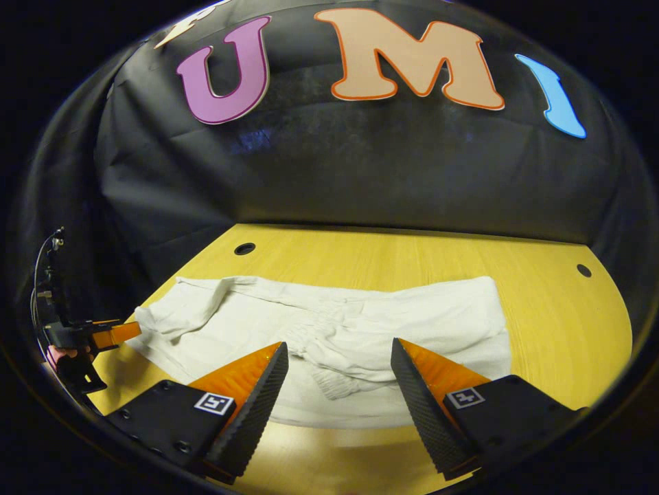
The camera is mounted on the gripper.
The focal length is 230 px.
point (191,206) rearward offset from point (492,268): 0.160 meters.
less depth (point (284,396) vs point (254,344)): Point (284,396).
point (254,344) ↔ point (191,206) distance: 0.472 meters.
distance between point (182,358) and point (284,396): 0.167 meters.
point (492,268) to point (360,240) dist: 0.317 meters.
